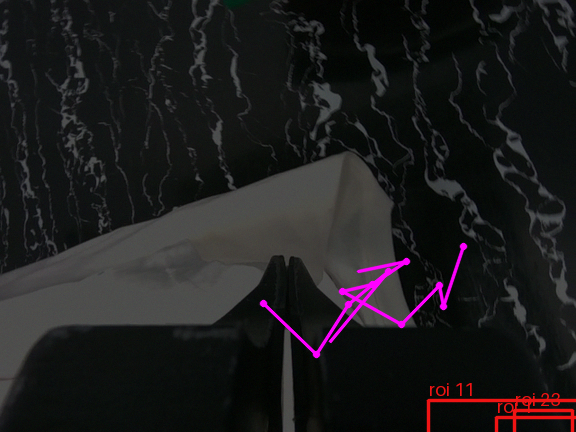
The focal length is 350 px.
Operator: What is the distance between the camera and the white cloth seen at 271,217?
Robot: 13.6 inches.
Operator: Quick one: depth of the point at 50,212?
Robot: 18.8 inches.
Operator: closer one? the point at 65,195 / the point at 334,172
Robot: The point at 334,172.
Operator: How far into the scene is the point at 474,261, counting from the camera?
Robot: 11.4 inches.
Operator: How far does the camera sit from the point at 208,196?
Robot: 15.2 inches.
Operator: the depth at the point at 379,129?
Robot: 12.8 inches.
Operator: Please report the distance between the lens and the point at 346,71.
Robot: 13.3 inches.
